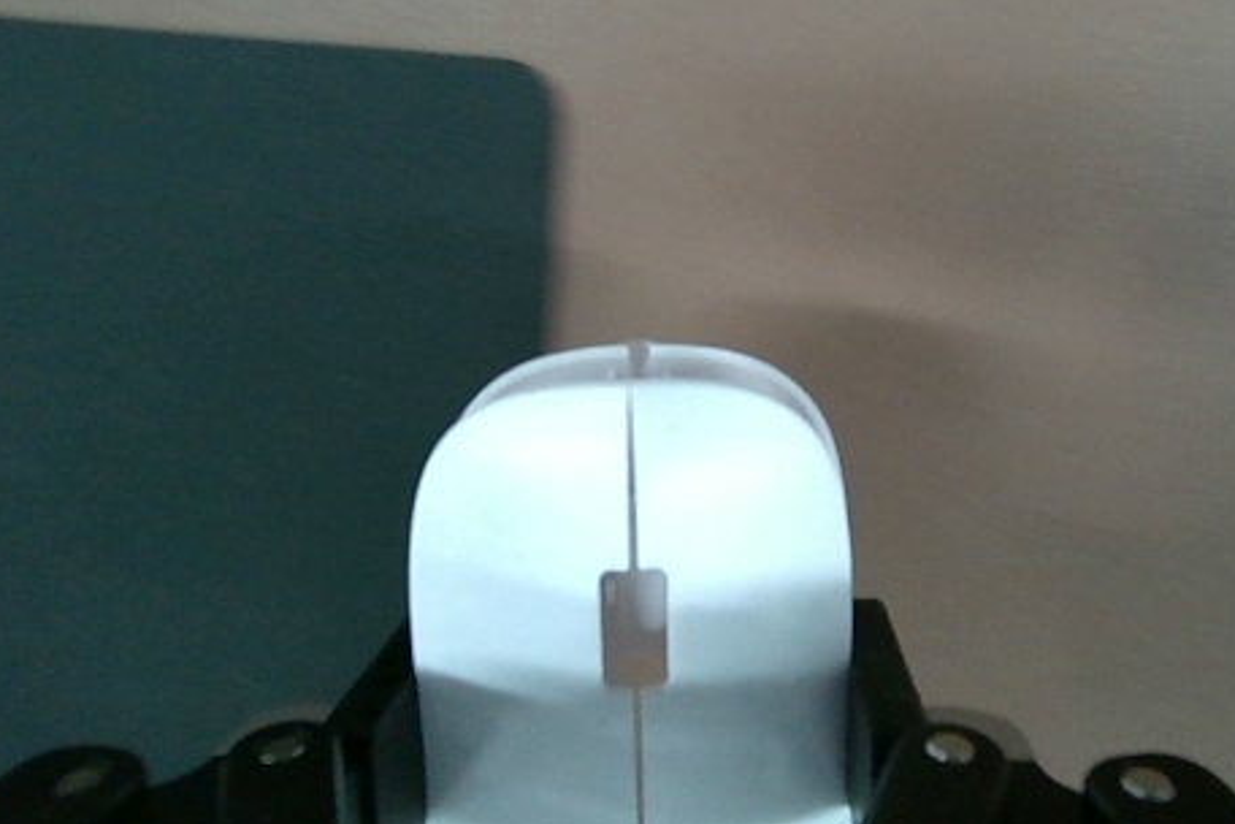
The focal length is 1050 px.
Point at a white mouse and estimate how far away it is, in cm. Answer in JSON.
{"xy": [635, 589], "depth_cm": 13.6}
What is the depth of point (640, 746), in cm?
14.1
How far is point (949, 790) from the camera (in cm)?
10.9
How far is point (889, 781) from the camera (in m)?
0.111
